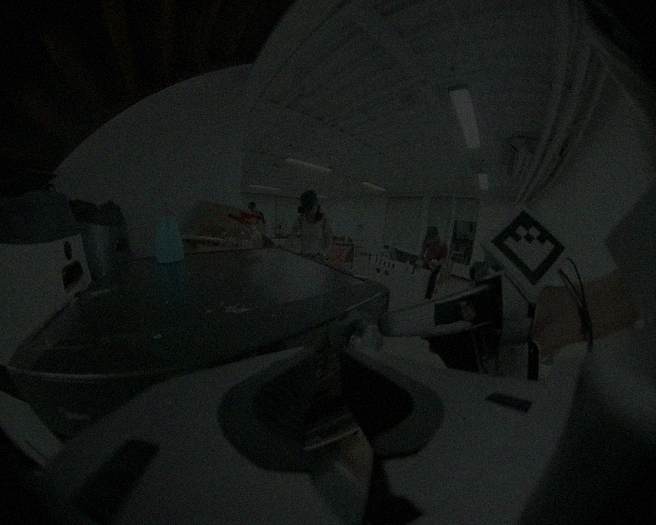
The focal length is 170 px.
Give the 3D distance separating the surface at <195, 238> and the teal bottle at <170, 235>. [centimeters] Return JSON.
{"estimate_cm": 38.0}
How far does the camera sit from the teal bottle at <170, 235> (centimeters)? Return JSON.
{"estimate_cm": 36.0}
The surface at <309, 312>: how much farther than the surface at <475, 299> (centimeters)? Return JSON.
{"estimate_cm": 9.7}
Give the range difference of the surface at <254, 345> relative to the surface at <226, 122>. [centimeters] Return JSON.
{"estimate_cm": -97.7}
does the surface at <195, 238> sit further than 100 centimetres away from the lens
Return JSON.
{"estimate": false}
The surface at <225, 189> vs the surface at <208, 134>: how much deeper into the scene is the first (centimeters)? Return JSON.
{"estimate_cm": 33.9}
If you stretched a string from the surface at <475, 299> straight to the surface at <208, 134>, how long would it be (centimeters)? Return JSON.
{"estimate_cm": 183.6}
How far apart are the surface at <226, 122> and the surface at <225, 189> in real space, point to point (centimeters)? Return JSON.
{"estimate_cm": 62.8}
